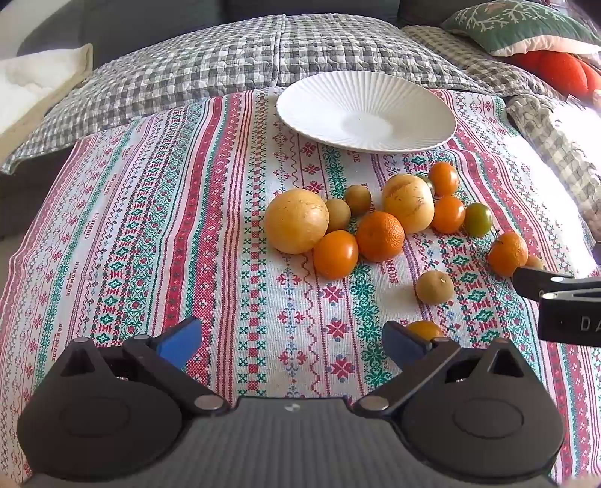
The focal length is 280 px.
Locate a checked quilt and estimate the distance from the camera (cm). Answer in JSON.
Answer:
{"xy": [211, 64], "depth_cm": 37.2}

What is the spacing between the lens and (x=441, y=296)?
0.176m

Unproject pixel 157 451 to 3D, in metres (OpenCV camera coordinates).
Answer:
(-0.026, 0.038, 0.040)

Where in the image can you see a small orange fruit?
[424,329]

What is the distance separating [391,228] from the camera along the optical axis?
0.632 ft

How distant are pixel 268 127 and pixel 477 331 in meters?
0.306

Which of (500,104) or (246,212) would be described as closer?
(246,212)

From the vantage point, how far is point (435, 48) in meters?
0.480

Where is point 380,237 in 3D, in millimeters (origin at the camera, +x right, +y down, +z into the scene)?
(63, -14, 194)

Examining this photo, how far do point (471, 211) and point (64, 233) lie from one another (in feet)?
1.491

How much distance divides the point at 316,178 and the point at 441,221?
129mm

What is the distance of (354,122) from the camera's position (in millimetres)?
316

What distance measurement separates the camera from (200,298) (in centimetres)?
20.7

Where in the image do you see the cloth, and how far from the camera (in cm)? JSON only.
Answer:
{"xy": [169, 232], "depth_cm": 24.3}

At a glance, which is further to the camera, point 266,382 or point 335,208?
point 335,208

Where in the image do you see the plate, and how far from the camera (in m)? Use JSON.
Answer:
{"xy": [366, 113], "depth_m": 0.325}

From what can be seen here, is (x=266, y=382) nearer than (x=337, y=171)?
Yes

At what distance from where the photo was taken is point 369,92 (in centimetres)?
32.8

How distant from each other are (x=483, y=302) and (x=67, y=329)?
367 mm

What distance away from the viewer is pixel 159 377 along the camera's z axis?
67 mm

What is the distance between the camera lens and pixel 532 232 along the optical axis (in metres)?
0.205
